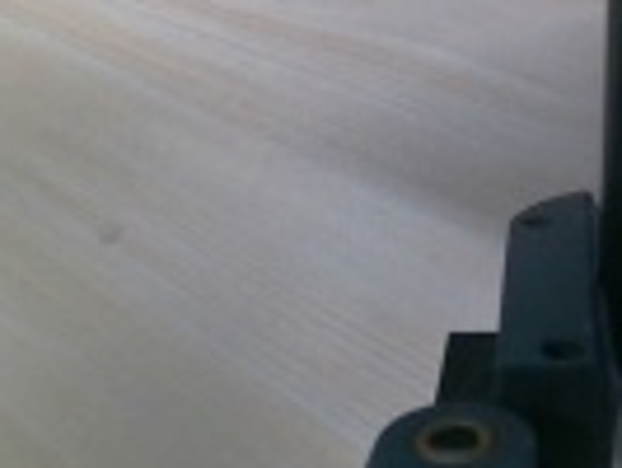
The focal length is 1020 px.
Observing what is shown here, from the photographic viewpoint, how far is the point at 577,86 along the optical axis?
0.225 m

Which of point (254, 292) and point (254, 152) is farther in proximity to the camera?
point (254, 152)

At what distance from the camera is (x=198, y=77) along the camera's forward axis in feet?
0.906

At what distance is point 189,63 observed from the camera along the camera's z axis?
281 millimetres

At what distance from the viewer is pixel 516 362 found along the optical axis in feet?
0.243

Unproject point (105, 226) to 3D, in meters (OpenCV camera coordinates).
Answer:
(-0.045, -0.002, 0.254)

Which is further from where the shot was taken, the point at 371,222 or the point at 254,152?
the point at 254,152

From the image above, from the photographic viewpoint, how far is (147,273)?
0.239 m

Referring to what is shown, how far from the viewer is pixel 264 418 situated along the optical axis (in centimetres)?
20.3

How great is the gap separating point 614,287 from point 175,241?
0.557ft

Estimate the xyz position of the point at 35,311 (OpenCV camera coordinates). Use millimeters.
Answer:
(-58, 17, 245)

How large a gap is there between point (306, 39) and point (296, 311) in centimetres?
8.5

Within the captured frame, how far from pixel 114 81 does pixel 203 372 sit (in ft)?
0.339

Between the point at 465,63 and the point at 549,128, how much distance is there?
3.2cm

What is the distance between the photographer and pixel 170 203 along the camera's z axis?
0.251 m

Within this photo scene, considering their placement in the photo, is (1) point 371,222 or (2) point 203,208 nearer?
(1) point 371,222

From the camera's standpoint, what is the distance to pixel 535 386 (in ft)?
0.242

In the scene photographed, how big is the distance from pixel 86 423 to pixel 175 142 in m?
0.075

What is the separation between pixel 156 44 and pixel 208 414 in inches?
4.79

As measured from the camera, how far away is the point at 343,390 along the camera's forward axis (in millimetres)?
199

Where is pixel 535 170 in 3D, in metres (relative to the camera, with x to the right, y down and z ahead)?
(0.048, -0.014, 0.215)
